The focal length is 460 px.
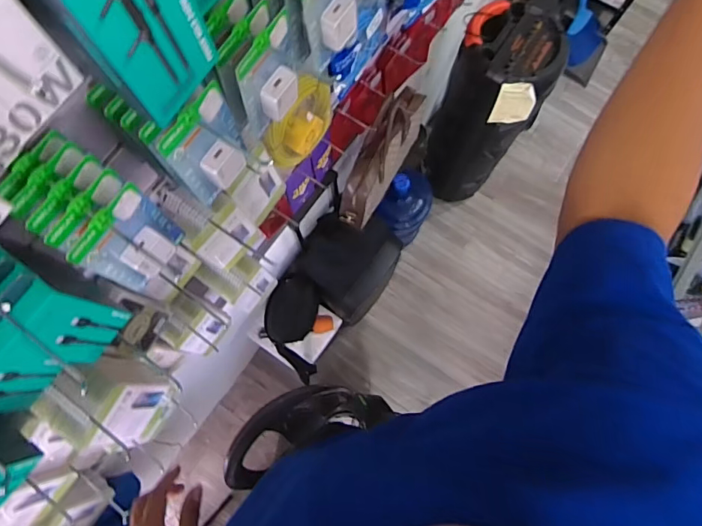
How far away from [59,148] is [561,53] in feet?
4.006

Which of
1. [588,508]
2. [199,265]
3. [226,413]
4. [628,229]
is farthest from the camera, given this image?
[226,413]

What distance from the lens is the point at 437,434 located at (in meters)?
0.294

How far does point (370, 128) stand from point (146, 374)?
0.707 m

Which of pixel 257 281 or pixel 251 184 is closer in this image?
pixel 251 184

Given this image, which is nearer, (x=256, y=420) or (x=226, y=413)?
(x=256, y=420)

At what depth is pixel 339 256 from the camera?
55.96 inches

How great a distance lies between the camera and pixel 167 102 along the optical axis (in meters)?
0.370

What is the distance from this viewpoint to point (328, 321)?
5.114 feet

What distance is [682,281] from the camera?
118.8 cm

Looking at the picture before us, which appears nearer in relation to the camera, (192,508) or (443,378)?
(192,508)

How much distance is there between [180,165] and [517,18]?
3.754 feet

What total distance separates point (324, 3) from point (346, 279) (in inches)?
38.32

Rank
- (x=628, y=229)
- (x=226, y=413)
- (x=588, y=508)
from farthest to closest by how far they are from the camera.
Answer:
1. (x=226, y=413)
2. (x=628, y=229)
3. (x=588, y=508)

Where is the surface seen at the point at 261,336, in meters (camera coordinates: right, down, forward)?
(-0.302, 0.248, 1.539)

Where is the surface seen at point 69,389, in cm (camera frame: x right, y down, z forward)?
(-33.6, 15.1, 54.4)

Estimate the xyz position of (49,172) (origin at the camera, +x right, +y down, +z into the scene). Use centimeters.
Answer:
(-27.0, -8.1, 41.0)

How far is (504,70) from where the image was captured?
1186mm

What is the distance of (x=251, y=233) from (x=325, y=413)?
0.797 meters

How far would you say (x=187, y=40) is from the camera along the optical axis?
1.162ft

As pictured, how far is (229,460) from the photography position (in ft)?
3.507

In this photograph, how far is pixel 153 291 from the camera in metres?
0.709

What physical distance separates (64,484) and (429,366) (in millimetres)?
1348
